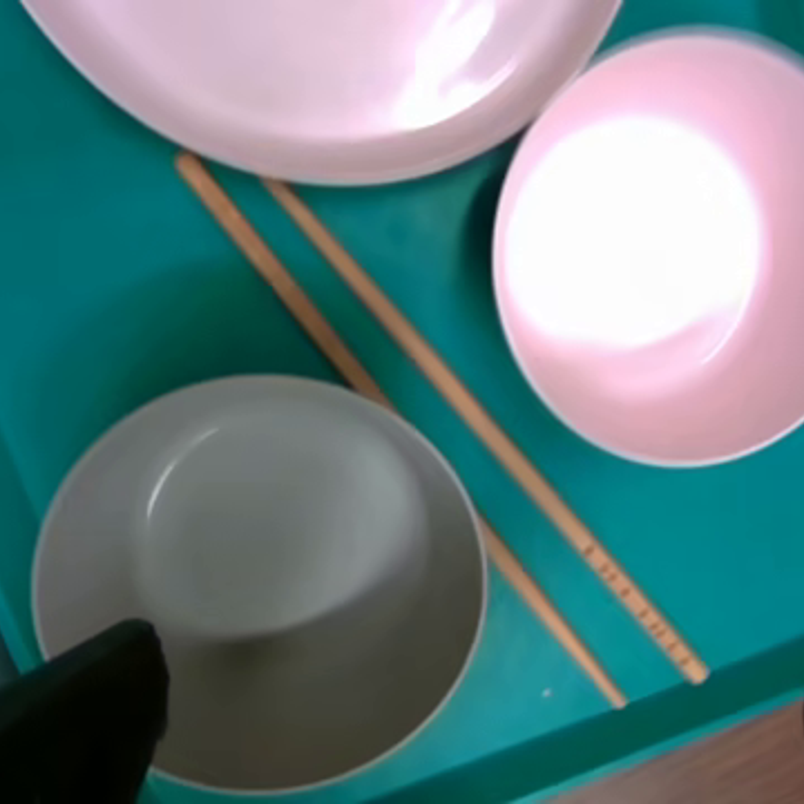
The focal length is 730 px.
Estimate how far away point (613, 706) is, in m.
0.28
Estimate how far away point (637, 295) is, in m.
0.24
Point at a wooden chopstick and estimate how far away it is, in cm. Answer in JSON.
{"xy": [202, 182], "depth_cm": 22.0}
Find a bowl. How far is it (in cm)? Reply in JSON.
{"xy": [260, 523], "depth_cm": 24.0}
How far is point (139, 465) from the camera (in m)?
0.21
